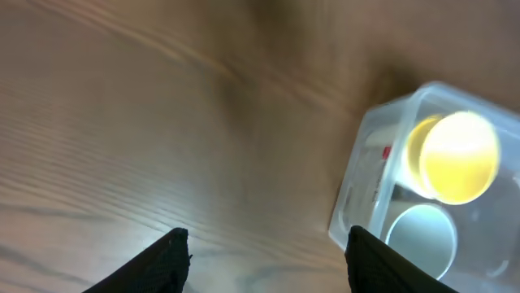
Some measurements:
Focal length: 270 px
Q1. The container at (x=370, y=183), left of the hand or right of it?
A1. Right

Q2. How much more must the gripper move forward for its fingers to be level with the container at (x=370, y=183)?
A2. 13.8 centimetres

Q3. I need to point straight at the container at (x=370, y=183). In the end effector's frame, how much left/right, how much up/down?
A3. Right: 9.9 centimetres, then down: 6.6 centimetres

